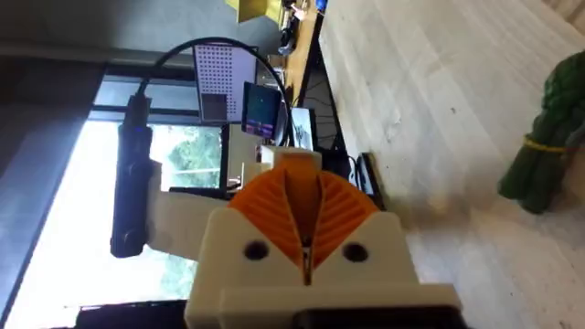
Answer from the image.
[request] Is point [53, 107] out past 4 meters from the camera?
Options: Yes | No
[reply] No
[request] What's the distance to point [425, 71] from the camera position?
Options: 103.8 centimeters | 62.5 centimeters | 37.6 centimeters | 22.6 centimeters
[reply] 37.6 centimeters
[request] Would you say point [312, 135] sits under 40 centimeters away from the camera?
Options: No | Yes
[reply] No
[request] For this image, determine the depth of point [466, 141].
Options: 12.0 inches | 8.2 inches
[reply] 12.0 inches
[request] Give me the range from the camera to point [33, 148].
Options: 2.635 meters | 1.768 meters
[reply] 2.635 meters
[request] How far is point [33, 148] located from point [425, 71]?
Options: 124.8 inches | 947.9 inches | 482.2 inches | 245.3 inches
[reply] 124.8 inches
